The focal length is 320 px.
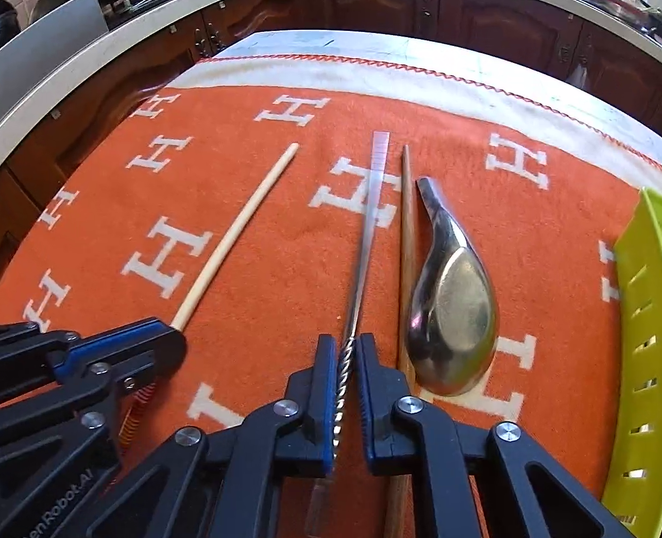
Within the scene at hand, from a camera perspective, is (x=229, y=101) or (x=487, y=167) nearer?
(x=487, y=167)

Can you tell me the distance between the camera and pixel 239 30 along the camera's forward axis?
485 mm

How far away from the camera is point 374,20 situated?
2.066 feet

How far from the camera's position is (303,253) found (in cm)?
15.2

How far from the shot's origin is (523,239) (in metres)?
0.146

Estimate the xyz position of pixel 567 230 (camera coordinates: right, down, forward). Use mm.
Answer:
(138, -22, 147)

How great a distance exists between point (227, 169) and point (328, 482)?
0.184m

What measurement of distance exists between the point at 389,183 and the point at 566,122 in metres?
0.200

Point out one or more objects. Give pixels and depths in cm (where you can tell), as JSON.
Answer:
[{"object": "metal chopstick", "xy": [371, 203], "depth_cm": 16.5}, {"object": "pale chopstick", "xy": [237, 229], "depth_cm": 16.2}, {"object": "brown wooden chopstick", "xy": [405, 223], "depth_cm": 15.2}, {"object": "large metal spoon", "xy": [453, 317], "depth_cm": 11.0}, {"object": "lime green slotted tray", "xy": [639, 327]}]

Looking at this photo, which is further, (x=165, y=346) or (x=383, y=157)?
(x=383, y=157)

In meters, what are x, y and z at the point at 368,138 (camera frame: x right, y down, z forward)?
(0.024, -0.086, 0.195)

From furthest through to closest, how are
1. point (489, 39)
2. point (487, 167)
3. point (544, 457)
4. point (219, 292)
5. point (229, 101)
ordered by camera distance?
point (489, 39), point (229, 101), point (487, 167), point (219, 292), point (544, 457)

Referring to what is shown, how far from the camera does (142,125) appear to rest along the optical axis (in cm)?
24.6

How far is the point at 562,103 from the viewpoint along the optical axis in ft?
0.756

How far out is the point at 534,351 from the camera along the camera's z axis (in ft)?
0.381

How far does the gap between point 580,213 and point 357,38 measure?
12.97 inches

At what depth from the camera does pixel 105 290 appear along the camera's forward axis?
0.500ft

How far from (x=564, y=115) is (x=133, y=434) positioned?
397 millimetres
